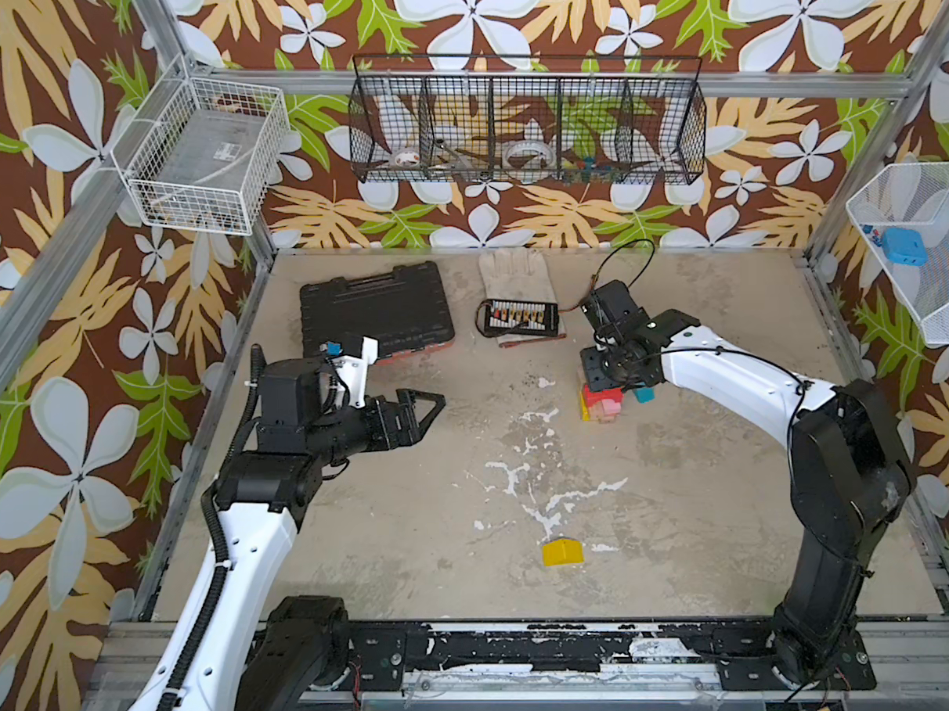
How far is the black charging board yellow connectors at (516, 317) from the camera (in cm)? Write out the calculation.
Actual size ≈ 15.7 cm
Edge pixels: (475, 317), (558, 317)
Apparent size = 558 - 475 = 83 px
Focal length ≈ 570 px
Distance from the camera = focal length × actual size / apparent size = 570 × 15.7 / 83 = 107.8 cm
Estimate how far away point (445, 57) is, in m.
0.926
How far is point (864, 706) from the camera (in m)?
0.727
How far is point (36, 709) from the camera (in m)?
0.656
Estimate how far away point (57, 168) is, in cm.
68.4
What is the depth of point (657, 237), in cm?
124.1
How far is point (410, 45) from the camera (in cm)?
91.3
